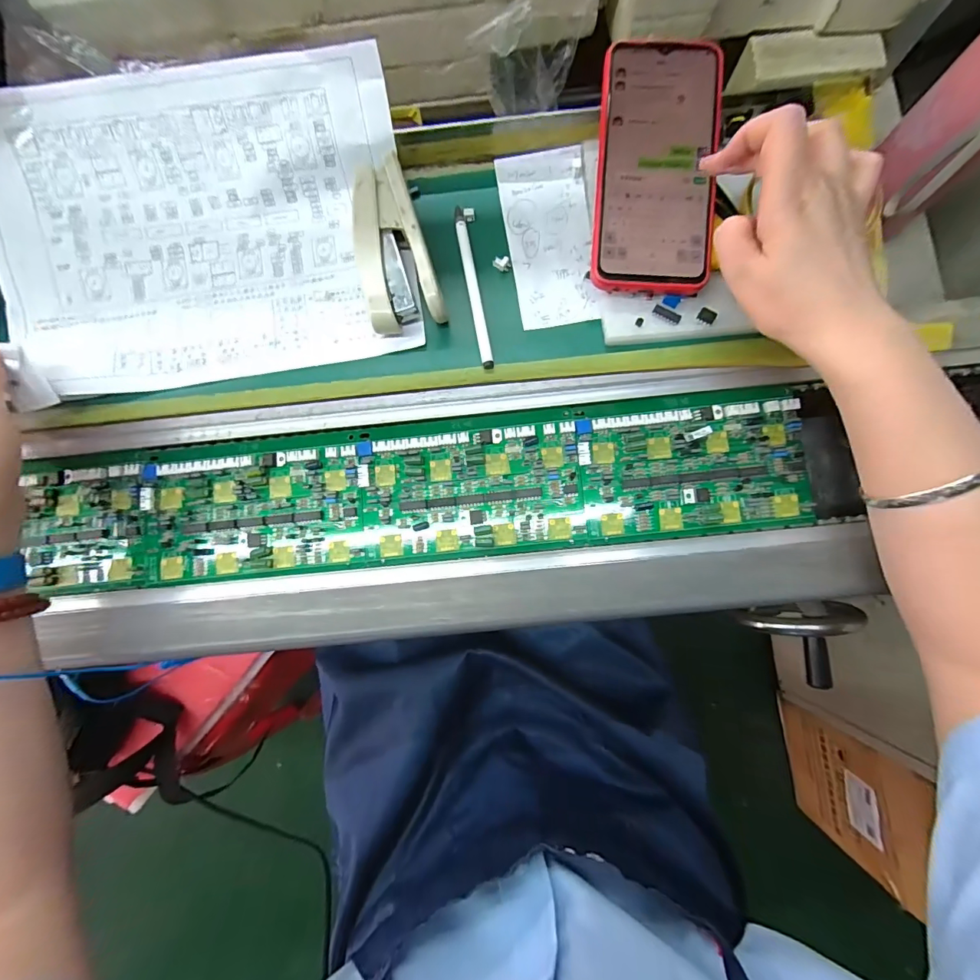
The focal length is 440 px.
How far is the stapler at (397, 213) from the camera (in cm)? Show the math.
Edges: (391, 152), (438, 325)
Actual size parallel to the image plane ≈ 12.5 cm
Size in pixels = √((438 − 391)² + (325 − 152)²) = 179 px
Distance from the camera = focal length × actual size ÷ size in pixels = 440 × 12.5 ÷ 179 = 30.7 cm
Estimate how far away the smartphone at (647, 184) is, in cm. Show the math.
Edges: (665, 41), (649, 294)
Actual size parallel to the image plane ≈ 16.8 cm
Size in pixels = √((665 − 649)² + (294 − 41)²) = 254 px
Distance from the camera = focal length × actual size ÷ size in pixels = 440 × 16.8 ÷ 254 = 29.1 cm
